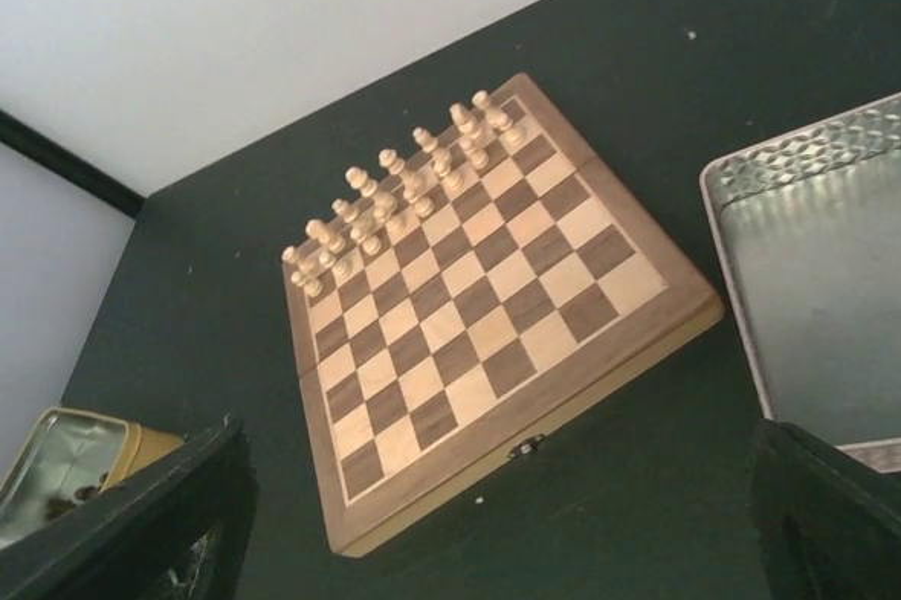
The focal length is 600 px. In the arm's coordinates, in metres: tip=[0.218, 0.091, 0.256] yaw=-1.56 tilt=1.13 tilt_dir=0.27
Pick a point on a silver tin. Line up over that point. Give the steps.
Silver tin: at (855, 295)
Going straight down, the gripper lands at: (760, 594)
Gap right in the image: about 0.080 m
Gap up in the image: about 0.135 m
Image right, in the arm's axes = (cos(yaw), sin(yaw)) = (cos(-1.56), sin(-1.56)) = (0.011, -1.000)
Image up, in the arm's axes = (-sin(yaw), cos(yaw)) = (1.000, 0.011)
Move = gap right * image right + gap up * image up = 0.080 * (0.011, -1.000) + 0.135 * (1.000, 0.011) = (0.136, -0.079) m
Target = tip + move = (0.218, 0.091) + (0.136, -0.079) = (0.354, 0.012) m
Length of the move = sqrt(0.136^2 + (-0.079)^2) = 0.157 m
Lined up before the move (within 0.02 m)? 0.157 >= 0.02, so no
